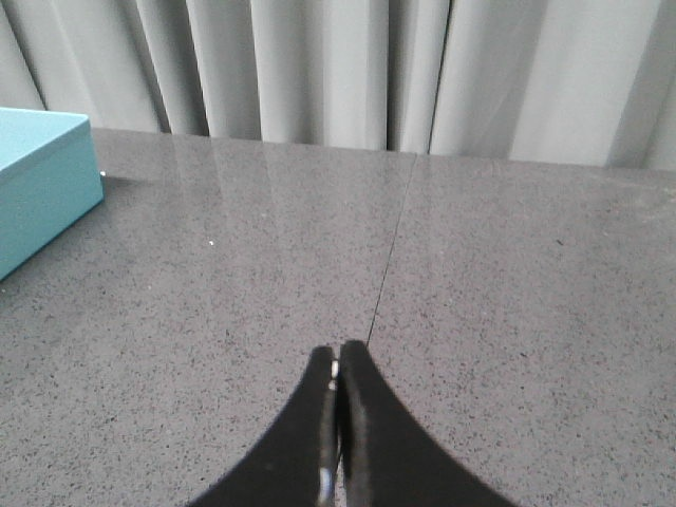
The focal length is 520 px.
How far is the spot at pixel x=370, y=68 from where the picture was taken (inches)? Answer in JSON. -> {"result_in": 26.2}
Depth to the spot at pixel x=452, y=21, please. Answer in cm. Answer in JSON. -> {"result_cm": 62.0}
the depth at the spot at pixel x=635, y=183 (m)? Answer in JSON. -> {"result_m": 0.633}
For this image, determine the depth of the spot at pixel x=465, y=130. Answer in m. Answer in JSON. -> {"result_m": 0.694}
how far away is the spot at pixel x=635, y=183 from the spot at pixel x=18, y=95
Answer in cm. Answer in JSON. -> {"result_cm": 88.4}
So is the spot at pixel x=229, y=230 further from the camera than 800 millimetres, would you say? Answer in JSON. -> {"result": false}
